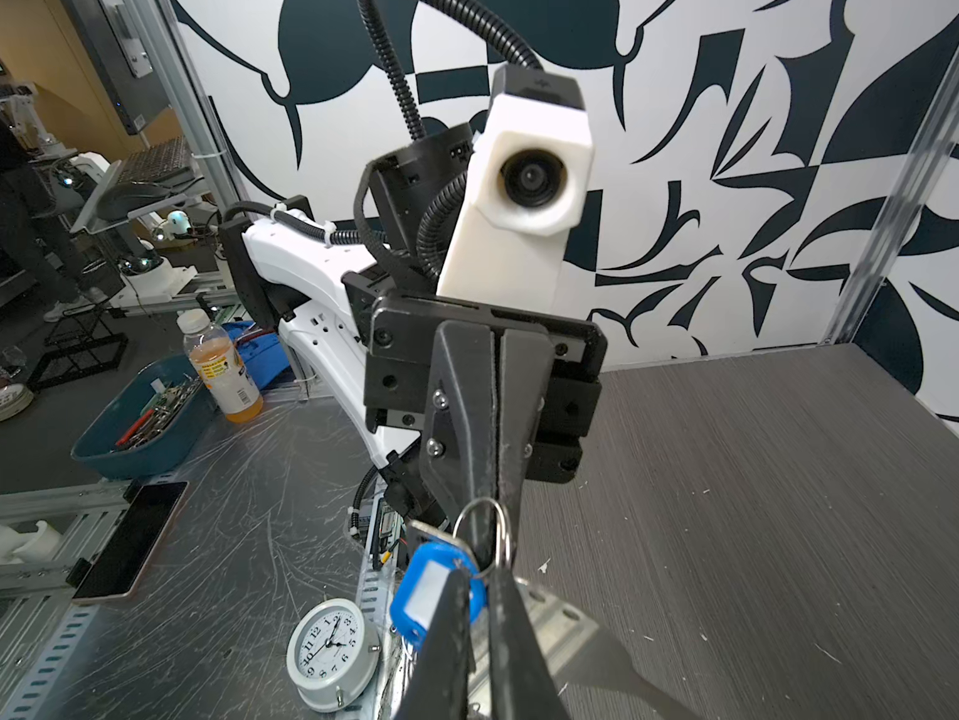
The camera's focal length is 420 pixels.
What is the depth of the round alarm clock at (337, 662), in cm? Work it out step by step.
Actual size ≈ 9.2 cm
Edges: (302, 619), (361, 691)
Apparent size = sqrt((361 - 302)^2 + (691 - 619)^2) = 93 px
Distance = focal length * actual size / apparent size = 420 * 9.2 / 93 = 41.5 cm
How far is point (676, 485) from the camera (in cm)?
58.2
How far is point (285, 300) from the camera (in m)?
0.462
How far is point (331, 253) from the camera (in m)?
0.374
